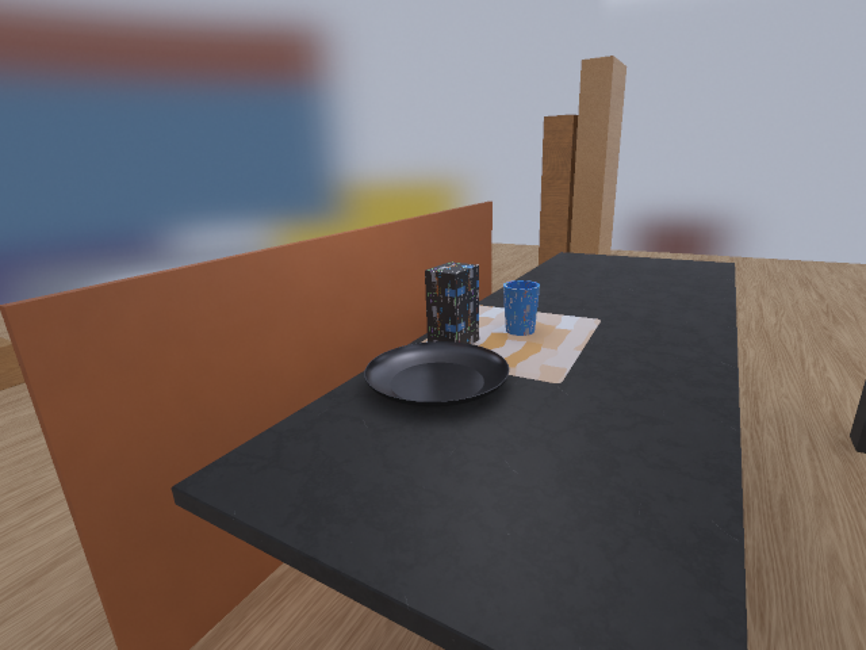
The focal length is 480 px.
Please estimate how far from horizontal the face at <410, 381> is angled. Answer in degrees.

0

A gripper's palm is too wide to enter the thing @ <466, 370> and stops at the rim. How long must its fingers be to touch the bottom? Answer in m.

0.027

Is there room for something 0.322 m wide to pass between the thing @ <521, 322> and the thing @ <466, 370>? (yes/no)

no

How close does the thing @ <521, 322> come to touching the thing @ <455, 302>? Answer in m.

0.072

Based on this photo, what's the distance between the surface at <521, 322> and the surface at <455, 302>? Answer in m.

0.194

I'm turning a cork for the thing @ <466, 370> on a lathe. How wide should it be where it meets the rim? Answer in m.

0.255

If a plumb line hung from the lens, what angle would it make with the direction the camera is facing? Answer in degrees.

71

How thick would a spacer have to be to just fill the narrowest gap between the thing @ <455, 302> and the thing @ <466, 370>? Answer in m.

0.009

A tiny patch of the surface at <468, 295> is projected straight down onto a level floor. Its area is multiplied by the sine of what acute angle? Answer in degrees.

0

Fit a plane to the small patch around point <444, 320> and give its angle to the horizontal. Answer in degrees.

90

